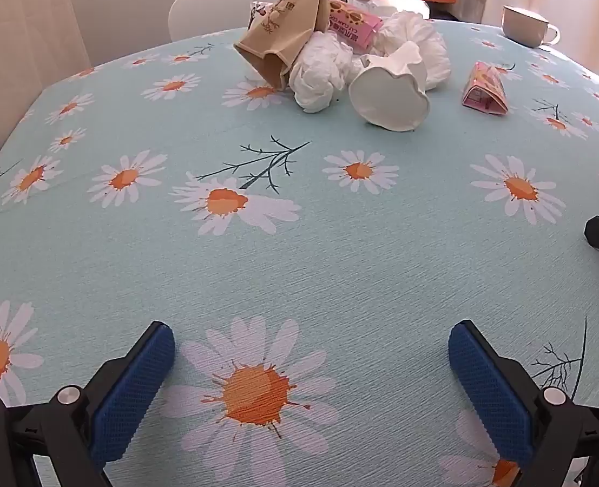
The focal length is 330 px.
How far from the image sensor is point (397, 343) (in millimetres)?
115

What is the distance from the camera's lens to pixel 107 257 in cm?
14.6

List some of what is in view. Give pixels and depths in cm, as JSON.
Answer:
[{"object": "cream mug", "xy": [525, 26], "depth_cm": 42.6}, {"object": "brown paper bag", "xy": [281, 29], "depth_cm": 21.8}, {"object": "tablecloth", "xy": [311, 248], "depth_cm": 14.6}, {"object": "white chair", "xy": [224, 2], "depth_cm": 70.8}, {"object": "crushed white paper cup", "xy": [389, 89], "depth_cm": 18.2}, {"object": "folded pink snack packet", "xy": [484, 91], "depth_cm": 22.3}]

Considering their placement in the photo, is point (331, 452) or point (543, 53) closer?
point (331, 452)

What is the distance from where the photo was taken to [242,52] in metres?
0.23

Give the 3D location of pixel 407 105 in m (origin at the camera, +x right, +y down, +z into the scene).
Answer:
(0.068, -0.087, 0.190)

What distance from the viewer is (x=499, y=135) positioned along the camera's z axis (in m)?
0.21

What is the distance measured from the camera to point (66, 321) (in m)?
0.12

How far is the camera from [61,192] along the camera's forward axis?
0.18 m

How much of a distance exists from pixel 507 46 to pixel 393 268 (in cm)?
55.8

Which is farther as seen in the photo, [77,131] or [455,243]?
[77,131]

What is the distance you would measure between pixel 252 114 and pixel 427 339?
0.19 m

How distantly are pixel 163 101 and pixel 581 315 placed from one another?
33.5 cm

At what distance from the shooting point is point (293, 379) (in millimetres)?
108

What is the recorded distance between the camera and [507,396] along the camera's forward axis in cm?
6.7

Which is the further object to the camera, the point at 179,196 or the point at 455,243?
the point at 179,196

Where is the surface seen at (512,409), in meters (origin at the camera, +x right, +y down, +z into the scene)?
(0.053, 0.043, 0.064)

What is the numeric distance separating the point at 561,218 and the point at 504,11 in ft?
1.91
